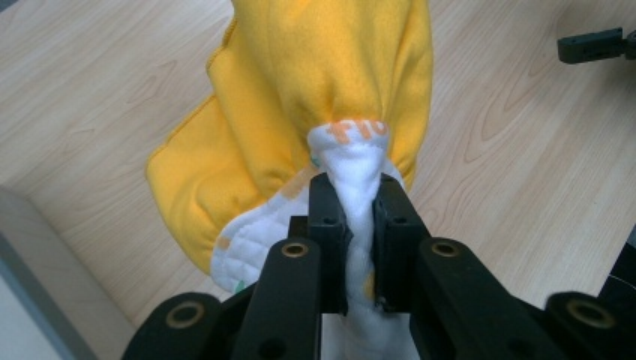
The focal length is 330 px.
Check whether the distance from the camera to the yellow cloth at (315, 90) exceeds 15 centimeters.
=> No
